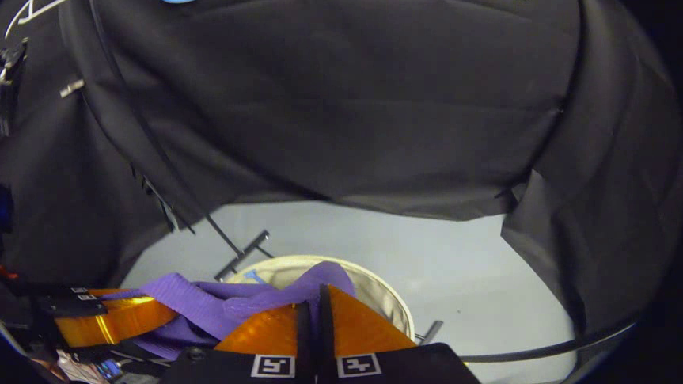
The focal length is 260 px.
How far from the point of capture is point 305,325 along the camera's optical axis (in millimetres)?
102

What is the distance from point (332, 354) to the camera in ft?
0.256

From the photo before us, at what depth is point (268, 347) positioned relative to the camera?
0.081 meters

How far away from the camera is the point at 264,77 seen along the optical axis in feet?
1.930

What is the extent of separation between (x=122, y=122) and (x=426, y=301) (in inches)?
52.27

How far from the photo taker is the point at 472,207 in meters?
0.930

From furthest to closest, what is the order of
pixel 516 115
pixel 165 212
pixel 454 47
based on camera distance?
pixel 165 212, pixel 516 115, pixel 454 47

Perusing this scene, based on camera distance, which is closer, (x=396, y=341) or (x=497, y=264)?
(x=396, y=341)

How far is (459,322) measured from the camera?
2.128 ft

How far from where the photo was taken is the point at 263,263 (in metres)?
0.430

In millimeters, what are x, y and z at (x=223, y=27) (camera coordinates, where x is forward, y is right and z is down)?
(458, -285, -469)

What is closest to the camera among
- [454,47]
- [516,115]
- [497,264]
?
[454,47]

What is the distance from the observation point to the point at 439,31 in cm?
46.1

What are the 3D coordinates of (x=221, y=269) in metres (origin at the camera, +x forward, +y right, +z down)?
(0.794, -0.414, 0.322)

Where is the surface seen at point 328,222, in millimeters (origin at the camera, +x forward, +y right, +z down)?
(947, -46, 132)

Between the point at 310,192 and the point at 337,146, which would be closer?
the point at 337,146

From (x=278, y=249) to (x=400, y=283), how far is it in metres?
0.449

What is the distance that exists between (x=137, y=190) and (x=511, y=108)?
1.512 m

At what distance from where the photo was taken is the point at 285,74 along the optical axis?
1.907 ft

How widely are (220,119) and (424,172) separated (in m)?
0.702

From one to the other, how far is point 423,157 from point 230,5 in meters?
0.755

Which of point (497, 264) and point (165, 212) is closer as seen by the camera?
point (497, 264)

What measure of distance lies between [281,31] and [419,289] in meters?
0.928
